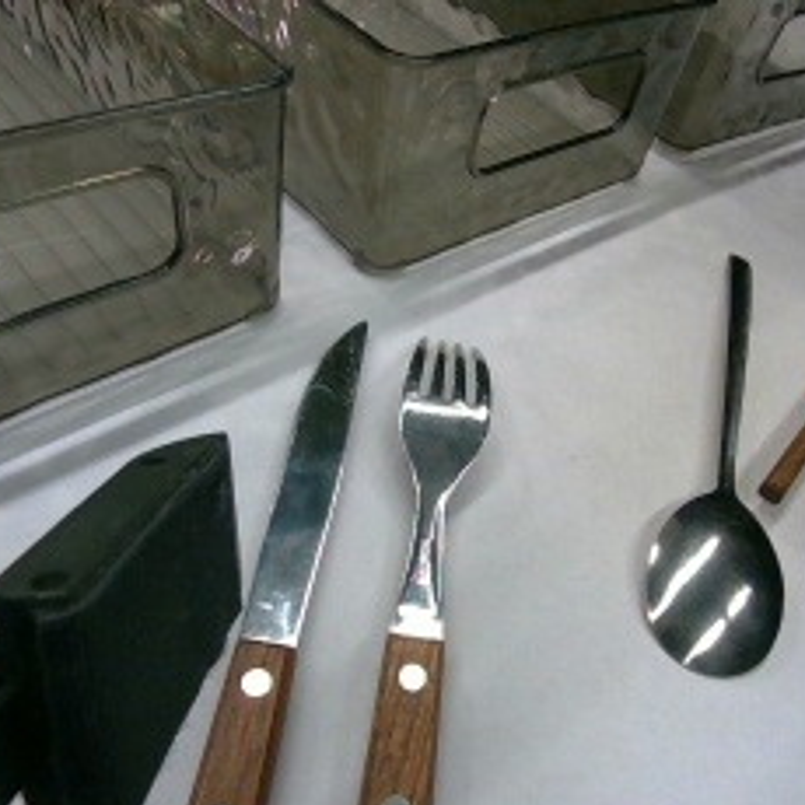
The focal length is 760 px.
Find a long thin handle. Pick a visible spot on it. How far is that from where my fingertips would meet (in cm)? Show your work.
Where the fingertips would meet: at (533, 471), depth ≈ 11.4 cm
Long thin handle: at (236, 778), depth ≈ 14.7 cm
Ahead = object depth − fingertip depth = 14.7 − 11.4 = 3.3 cm
Right of the fingertips ≈ -5.5 cm
Down from the fingertips ≈ 6.2 cm
Total distance = √(ahead² + right² + down²) = √(3.3² + (-5.5)² + 6.2²) = 8.9 cm
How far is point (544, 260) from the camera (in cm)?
28.6
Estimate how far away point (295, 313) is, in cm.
24.2
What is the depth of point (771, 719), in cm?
18.5
